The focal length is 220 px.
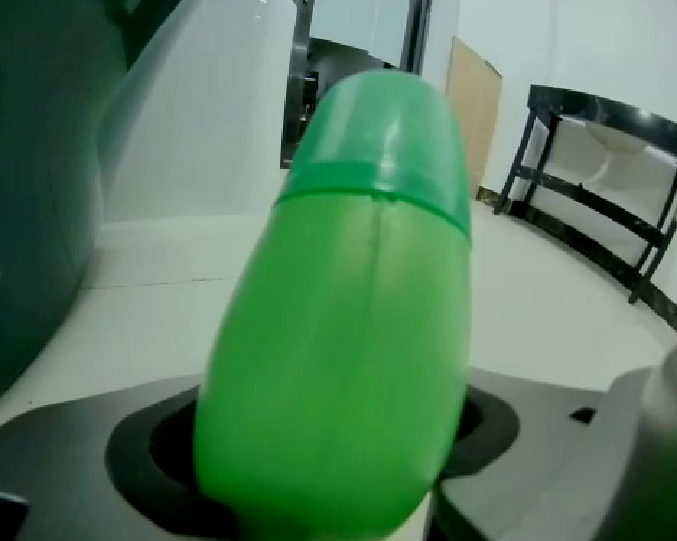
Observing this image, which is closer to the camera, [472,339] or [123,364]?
[123,364]

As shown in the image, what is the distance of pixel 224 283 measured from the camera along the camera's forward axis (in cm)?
30.3

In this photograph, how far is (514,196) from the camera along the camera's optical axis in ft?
4.277

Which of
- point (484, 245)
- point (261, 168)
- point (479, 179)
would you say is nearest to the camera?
point (261, 168)

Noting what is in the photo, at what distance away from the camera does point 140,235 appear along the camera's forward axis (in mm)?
351

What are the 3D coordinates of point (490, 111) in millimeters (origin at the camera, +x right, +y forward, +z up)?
(1083, 1143, 1072)

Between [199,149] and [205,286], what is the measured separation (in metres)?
0.332

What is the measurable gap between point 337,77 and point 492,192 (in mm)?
1348

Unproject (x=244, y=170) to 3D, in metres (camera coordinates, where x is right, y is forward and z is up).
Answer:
(-0.226, 0.467, 0.243)

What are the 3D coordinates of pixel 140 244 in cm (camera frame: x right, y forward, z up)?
(-39.0, 32.9, 4.7)

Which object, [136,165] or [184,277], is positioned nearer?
[184,277]

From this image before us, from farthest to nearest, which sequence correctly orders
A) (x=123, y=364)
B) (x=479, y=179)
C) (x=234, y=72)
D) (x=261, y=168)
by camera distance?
1. (x=479, y=179)
2. (x=261, y=168)
3. (x=234, y=72)
4. (x=123, y=364)

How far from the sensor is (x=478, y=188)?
148.8 cm

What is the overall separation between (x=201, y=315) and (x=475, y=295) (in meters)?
0.484

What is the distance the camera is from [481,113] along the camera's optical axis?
3.682ft

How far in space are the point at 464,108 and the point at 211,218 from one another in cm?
151.1

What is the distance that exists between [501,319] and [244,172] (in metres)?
0.636

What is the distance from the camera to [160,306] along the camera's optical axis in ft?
0.773

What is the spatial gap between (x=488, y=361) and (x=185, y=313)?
0.418m

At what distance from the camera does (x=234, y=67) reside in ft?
1.033

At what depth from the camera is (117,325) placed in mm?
190

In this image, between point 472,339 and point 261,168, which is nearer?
point 472,339

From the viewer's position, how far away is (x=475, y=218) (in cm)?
97.4
